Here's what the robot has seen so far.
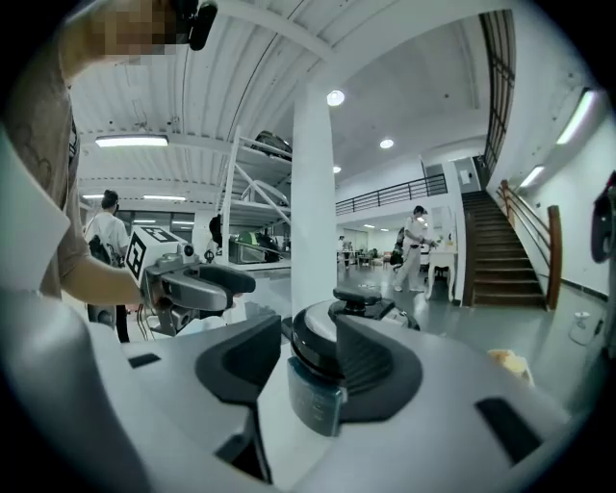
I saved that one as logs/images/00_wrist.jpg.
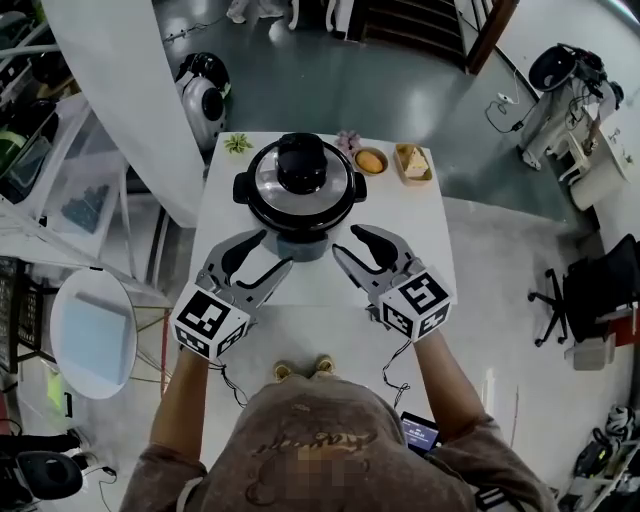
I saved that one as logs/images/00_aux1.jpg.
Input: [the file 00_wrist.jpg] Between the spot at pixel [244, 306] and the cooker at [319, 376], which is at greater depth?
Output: The spot at pixel [244, 306]
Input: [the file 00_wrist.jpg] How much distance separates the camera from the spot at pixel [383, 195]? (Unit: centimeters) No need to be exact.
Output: 597 centimeters
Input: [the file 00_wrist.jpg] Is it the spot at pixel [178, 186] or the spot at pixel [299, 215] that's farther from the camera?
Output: The spot at pixel [178, 186]
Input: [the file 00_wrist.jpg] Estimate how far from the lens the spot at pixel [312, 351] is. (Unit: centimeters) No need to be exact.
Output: 18 centimeters
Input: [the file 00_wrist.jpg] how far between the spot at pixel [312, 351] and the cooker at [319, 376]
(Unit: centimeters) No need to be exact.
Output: 4 centimeters
